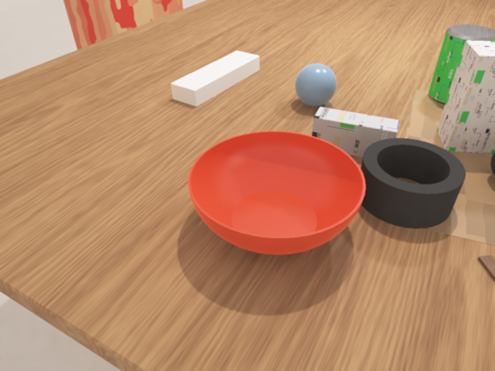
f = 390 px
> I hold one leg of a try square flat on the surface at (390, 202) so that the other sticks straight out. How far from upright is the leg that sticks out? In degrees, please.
90°
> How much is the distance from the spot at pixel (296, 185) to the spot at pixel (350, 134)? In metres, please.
0.114 m
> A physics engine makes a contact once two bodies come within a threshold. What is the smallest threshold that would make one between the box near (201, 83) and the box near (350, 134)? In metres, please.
0.208 m
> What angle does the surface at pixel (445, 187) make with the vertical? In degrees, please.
89°
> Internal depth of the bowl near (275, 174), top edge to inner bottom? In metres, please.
0.058 m
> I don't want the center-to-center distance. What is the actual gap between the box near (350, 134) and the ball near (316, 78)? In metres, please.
0.070 m
